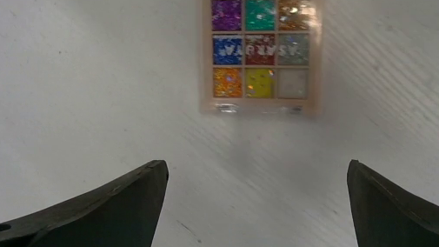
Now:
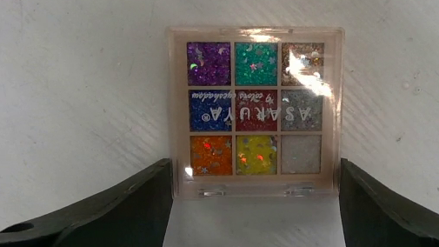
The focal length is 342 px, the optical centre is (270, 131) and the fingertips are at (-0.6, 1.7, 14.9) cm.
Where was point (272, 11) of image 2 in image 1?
out of view
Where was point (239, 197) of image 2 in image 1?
[248, 115]
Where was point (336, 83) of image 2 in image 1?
[319, 28]
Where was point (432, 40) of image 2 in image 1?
out of view
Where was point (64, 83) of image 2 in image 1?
[133, 37]
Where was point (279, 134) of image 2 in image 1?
[276, 67]
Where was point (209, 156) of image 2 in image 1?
[226, 83]
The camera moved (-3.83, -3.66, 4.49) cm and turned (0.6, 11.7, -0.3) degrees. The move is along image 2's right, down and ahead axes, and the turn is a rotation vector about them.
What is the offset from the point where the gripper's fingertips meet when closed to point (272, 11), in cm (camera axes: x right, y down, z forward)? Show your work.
In image 1: out of view, so can't triangulate
Depth by eye ~ 14.0 cm
Right of the camera = (x - centre x) * depth / focal length = (272 - 270) * 14.0 / 342 = 0.1 cm
Down from the camera = (y - centre y) * depth / focal length = (11 - 131) * 14.0 / 342 = -4.9 cm
From the fingertips = (right, down, depth) - fingertips = (0.1, -4.9, 14.0) - (-0.6, 1.7, 14.9) = (0.7, -6.6, -0.9) cm
Between the fingers? no
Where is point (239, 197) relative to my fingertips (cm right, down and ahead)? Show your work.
In image 1: (248, 115)
Lens distortion: small
With the camera's turn undone = (248, 115) rotated by (-0.6, -11.7, 0.3) degrees = (176, 118)
Shift in y = 118 - 197 = -79 px
Pixels from centre = 118 - 131 = -13 px
Depth = (focal length * move down - pixels from centre * move ahead) / shift = (342 * (-3.66) - (-13) * 4.49) / (-79) = (-1251.72 - (-58.37)) / (-79) = -1193.35 / (-79) = 15.1 cm
Right of the camera = (x - centre x) * depth / focal length = (239 - 270) * 15.1 / 342 = -1.4 cm
Down from the camera = (y - centre y) * depth / focal length = (197 - 131) * 15.1 / 342 = 2.9 cm
From the fingertips = (right, down, depth) - fingertips = (-1.4, 2.9, 15.1) - (-0.6, 1.7, 14.9) = (-0.8, 1.2, 0.2) cm
Between the fingers? yes
